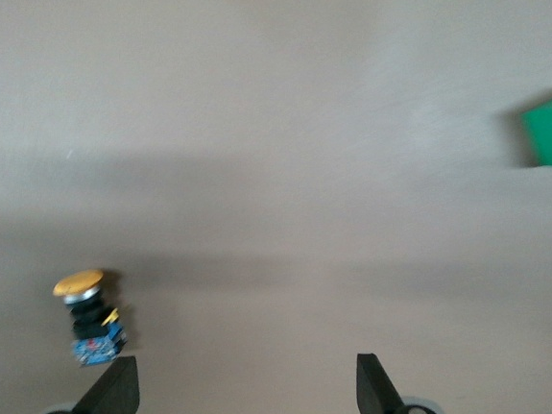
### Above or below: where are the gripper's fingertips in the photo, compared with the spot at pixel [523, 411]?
above

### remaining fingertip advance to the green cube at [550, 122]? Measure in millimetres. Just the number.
123

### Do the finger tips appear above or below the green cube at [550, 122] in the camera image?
below

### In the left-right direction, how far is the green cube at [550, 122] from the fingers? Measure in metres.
right 0.219

